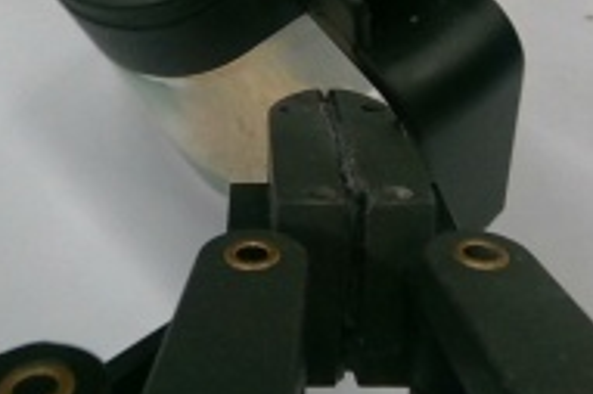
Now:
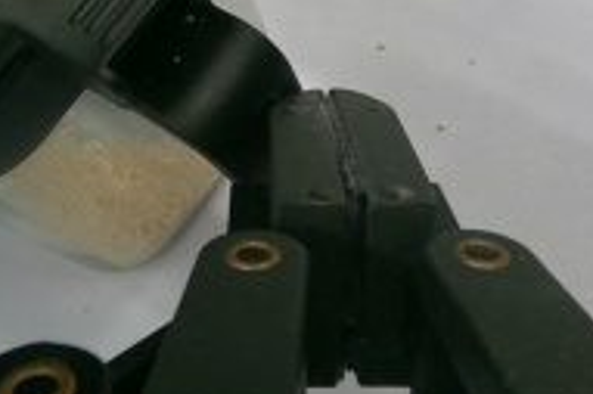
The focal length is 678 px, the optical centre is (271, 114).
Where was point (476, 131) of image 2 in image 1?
out of view
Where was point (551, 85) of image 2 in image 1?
out of view
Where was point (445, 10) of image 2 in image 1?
out of view
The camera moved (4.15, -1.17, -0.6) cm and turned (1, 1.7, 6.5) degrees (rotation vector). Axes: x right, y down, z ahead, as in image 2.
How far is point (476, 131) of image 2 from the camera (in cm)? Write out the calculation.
Match in image 1: out of view, so can't triangulate
Estimated depth ≈ 15.8 cm
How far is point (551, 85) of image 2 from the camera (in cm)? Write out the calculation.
Match in image 1: out of view, so can't triangulate
Estimated depth ≈ 15.9 cm
